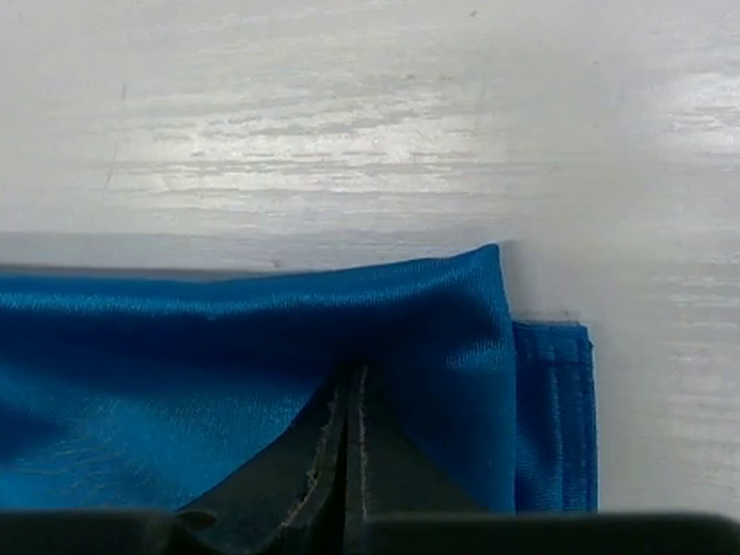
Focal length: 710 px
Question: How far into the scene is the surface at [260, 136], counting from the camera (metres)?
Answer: 0.148

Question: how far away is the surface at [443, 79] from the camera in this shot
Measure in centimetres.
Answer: 13.6

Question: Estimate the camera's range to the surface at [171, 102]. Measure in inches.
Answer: 6.0

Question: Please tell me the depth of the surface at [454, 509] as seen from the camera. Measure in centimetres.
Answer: 7.7

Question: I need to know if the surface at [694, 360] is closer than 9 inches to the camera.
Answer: yes

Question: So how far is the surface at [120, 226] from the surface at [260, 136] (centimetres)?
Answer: 4.1

